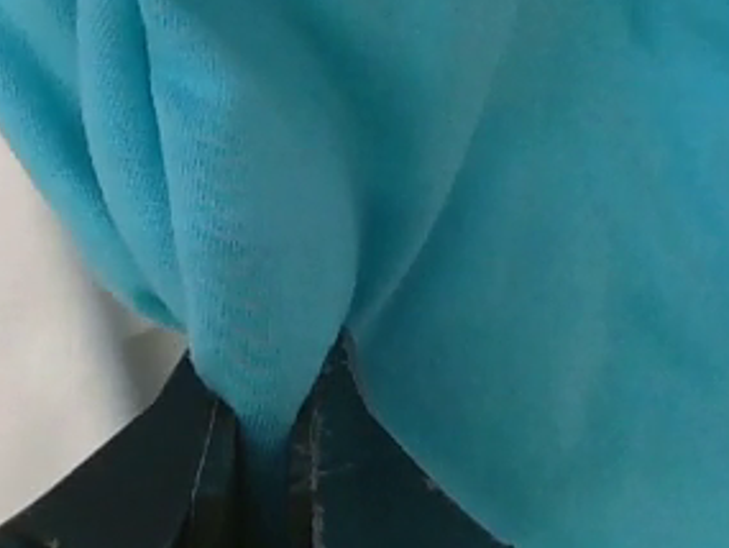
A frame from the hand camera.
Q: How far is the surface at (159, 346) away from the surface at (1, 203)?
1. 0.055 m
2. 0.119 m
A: 1
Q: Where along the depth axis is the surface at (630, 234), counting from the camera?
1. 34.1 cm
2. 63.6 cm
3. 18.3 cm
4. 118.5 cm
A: 3
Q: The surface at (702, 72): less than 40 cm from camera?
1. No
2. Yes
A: 2
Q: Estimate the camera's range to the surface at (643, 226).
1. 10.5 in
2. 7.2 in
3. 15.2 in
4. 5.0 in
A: 2
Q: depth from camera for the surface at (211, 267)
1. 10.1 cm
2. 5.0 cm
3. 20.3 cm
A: 1
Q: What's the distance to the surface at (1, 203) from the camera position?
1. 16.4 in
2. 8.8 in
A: 2
